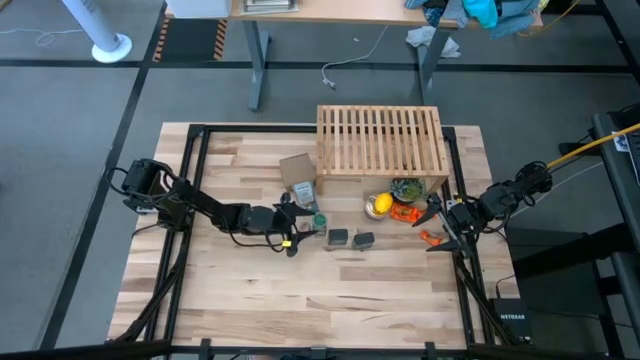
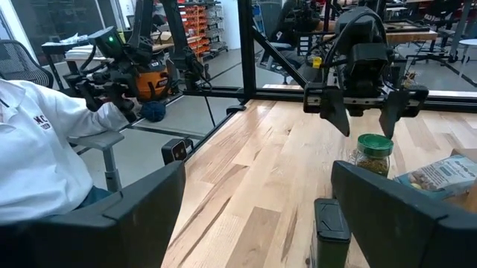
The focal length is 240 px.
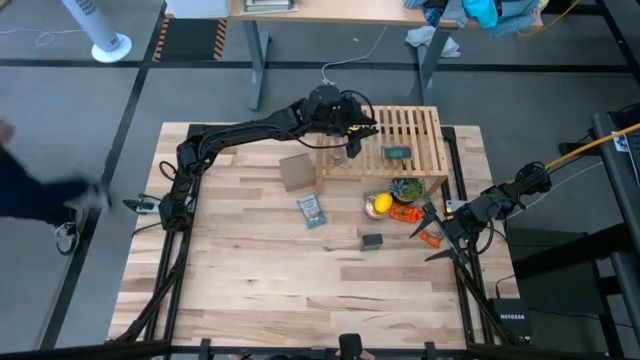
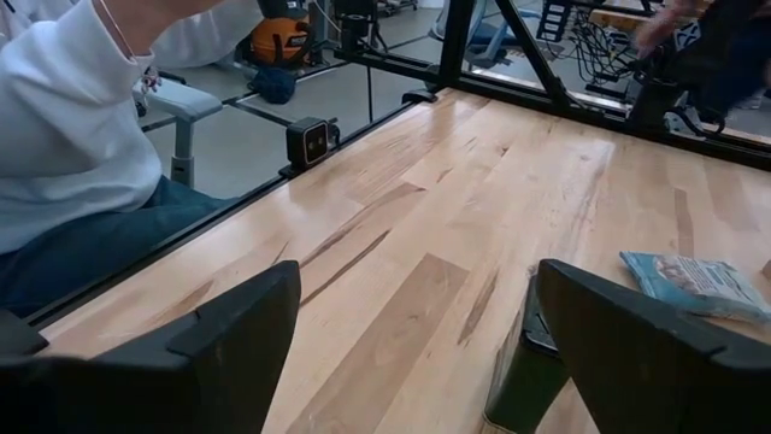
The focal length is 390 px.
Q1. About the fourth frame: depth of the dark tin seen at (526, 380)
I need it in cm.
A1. 22.0 centimetres

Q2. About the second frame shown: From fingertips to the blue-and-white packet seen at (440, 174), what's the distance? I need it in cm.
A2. 40.3 centimetres

